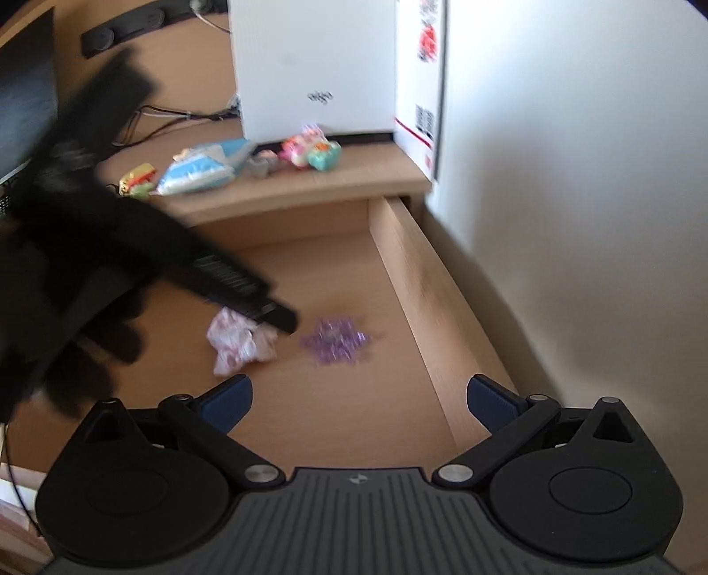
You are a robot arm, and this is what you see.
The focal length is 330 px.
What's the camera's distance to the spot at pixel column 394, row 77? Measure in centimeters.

About 33.6cm

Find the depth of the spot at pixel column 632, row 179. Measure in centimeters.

About 11.4cm

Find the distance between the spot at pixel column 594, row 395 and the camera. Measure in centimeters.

About 16.3cm

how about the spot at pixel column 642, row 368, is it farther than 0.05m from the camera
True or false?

True

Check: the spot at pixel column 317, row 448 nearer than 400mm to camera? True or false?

True

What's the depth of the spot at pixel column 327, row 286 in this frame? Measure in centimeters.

About 36.5cm

